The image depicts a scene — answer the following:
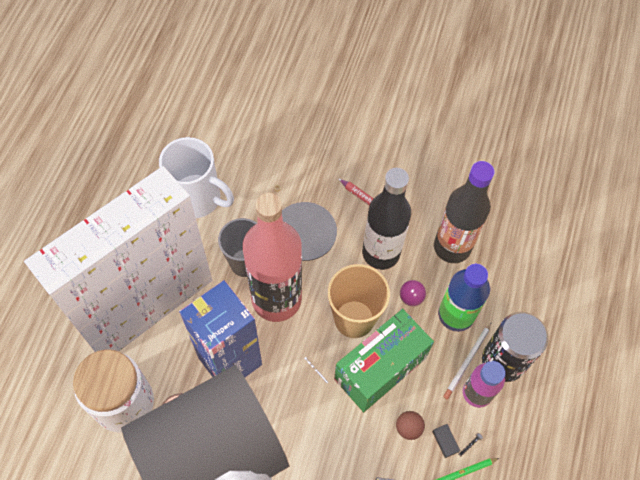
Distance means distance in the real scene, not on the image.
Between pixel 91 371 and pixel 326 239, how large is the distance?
16.11 inches

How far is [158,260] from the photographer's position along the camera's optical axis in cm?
103.5

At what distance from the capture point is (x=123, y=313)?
107.9 centimetres

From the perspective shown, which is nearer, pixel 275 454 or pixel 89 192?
pixel 275 454

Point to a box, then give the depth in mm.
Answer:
(126, 263), 981 mm

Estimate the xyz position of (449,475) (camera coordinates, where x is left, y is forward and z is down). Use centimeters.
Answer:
(-17.6, 108.6, 32.0)

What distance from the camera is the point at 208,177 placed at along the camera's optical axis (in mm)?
1174

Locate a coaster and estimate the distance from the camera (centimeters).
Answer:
(312,228), 124.8 centimeters

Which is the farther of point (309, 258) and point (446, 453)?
point (309, 258)

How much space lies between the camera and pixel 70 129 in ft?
4.337

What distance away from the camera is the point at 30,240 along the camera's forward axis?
4.050 ft

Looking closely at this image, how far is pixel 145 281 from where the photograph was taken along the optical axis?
1054 millimetres

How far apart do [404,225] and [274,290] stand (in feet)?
0.657

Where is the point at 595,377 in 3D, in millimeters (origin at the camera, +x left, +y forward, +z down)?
(-399, 1158, 199)

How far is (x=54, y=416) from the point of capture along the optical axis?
3.673 ft

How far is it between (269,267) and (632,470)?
577mm

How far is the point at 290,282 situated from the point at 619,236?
0.548 metres

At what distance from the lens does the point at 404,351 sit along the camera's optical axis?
108.4 cm
